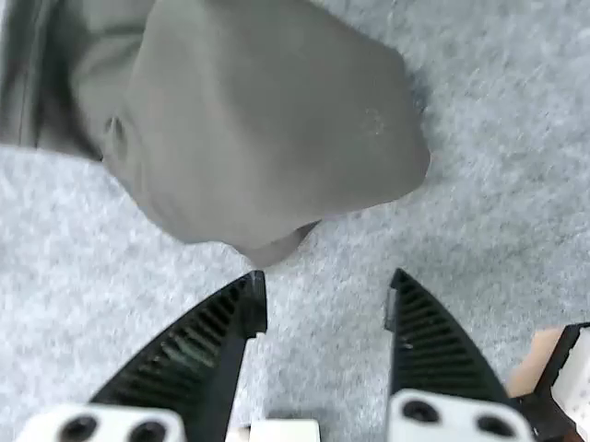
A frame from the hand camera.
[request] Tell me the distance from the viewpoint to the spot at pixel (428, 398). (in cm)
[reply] About 7.5 cm
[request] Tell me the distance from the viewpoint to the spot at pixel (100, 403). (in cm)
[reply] About 7.8 cm
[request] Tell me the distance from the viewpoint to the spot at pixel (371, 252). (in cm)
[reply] About 23.7 cm
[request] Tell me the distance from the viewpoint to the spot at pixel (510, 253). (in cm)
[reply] About 23.4 cm
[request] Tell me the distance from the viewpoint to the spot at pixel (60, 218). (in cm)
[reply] About 23.6 cm
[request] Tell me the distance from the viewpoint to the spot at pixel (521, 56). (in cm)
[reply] About 20.0 cm
